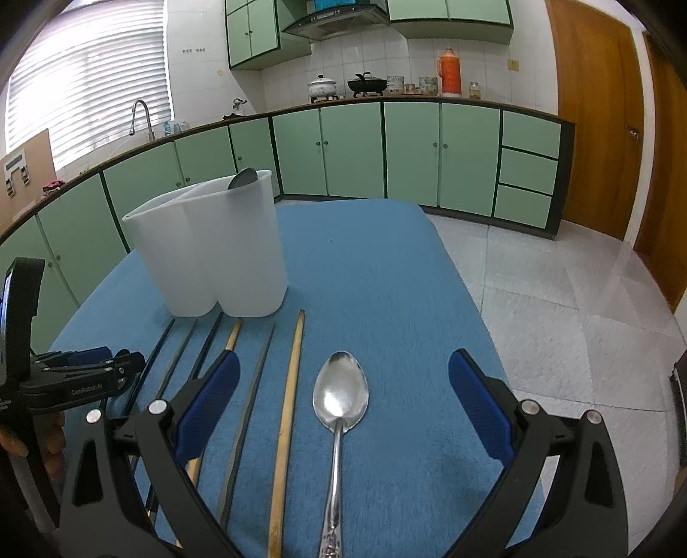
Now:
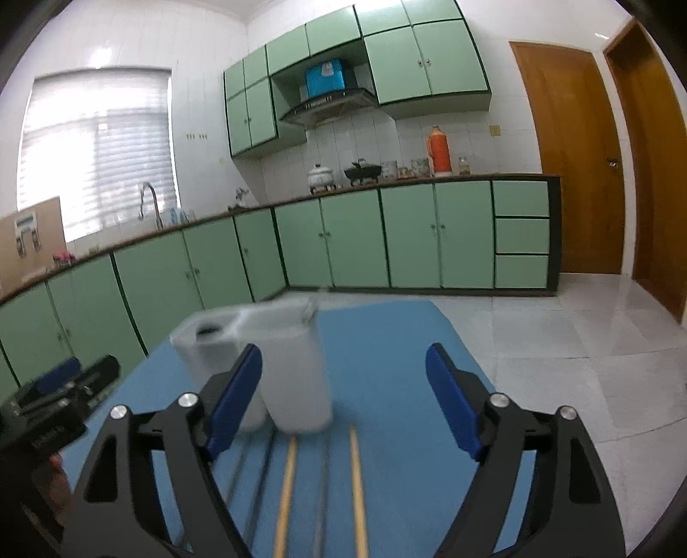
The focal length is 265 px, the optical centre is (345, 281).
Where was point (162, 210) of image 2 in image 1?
[155, 124]
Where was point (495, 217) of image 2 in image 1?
[501, 146]
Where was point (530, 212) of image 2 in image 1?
[539, 150]
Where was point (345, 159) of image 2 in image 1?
[350, 72]
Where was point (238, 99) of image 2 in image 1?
[239, 13]
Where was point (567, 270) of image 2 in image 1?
[569, 219]
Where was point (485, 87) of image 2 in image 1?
[508, 20]
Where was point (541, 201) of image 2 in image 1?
[552, 142]
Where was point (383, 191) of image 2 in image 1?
[386, 104]
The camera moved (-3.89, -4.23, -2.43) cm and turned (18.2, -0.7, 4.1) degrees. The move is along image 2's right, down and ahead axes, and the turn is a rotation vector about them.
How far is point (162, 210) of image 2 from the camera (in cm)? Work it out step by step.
In image 1: (155, 124)
Lens distortion: too large to triangulate
Estimated depth ≈ 166.9 cm
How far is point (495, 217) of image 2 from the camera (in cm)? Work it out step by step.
In image 1: (501, 146)
Lens distortion: too large to triangulate
Estimated depth ≈ 136.4 cm
